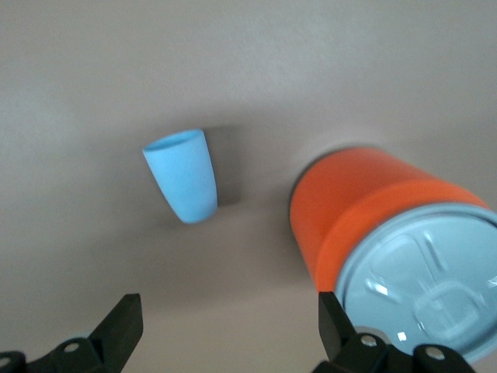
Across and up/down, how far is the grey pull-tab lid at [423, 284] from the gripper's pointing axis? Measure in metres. Go 0.154 metres right and 0.029 metres down.
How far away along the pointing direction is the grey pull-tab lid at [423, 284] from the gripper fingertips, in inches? Roughly 3.1 inches.
